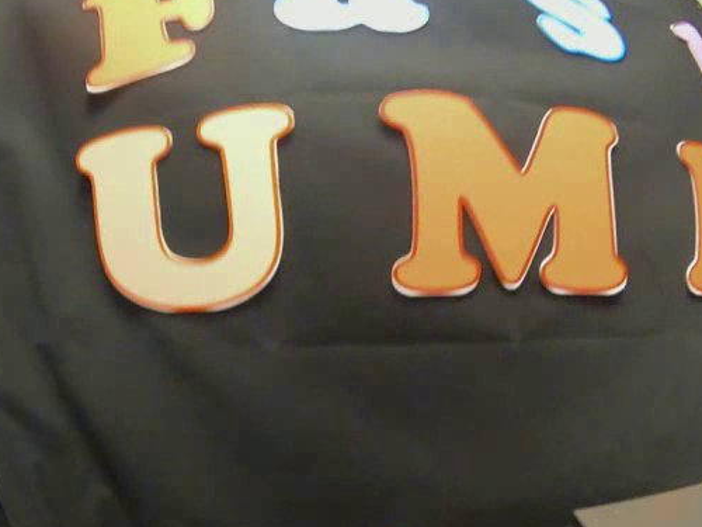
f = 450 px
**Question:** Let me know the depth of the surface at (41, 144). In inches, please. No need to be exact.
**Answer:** 16 in

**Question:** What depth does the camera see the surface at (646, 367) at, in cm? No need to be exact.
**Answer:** 41 cm

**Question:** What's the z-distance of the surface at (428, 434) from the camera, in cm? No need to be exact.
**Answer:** 40 cm

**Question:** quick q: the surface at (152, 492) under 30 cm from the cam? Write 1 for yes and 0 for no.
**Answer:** 0

